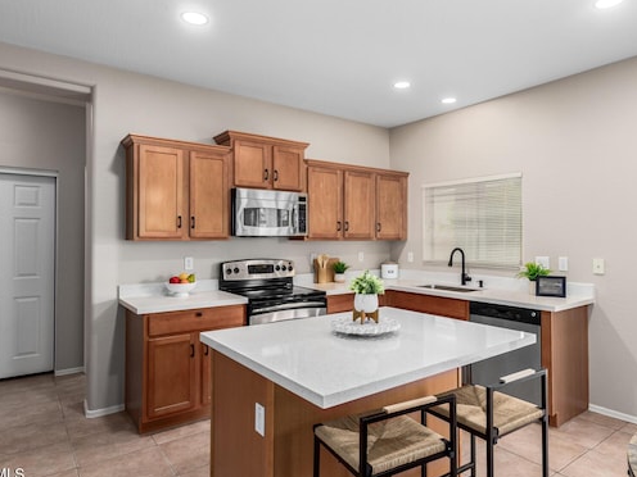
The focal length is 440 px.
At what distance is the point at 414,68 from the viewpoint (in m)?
3.48

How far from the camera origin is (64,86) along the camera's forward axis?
11.3ft

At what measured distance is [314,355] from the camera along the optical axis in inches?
72.4

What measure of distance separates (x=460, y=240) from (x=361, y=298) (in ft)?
8.89

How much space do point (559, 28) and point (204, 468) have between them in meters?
3.58

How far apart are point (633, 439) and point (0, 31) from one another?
4.08 m

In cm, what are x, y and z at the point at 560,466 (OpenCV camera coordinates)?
(148, 139, 262)

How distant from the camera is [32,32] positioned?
2998 millimetres

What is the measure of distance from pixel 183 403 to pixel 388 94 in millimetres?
3188

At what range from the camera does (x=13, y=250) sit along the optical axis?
14.7 feet

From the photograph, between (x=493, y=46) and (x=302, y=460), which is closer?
(x=302, y=460)

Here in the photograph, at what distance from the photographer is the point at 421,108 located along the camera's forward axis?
4.53 metres

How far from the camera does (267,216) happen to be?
4109 mm

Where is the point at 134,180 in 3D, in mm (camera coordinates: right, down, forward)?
(-1428, -458, 3478)

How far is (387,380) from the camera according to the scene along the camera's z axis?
1.55 m

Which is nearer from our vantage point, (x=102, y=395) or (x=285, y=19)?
(x=285, y=19)

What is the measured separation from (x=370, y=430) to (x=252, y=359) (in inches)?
22.2

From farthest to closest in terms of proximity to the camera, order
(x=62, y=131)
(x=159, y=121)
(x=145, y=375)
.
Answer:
1. (x=62, y=131)
2. (x=159, y=121)
3. (x=145, y=375)

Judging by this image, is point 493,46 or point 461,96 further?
point 461,96

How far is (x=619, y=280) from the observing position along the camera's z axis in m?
3.25

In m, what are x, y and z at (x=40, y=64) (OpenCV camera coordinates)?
(-2.04, -1.28, 3.30)

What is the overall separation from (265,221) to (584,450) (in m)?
3.01

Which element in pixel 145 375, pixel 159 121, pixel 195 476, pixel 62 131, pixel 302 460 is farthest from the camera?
pixel 62 131
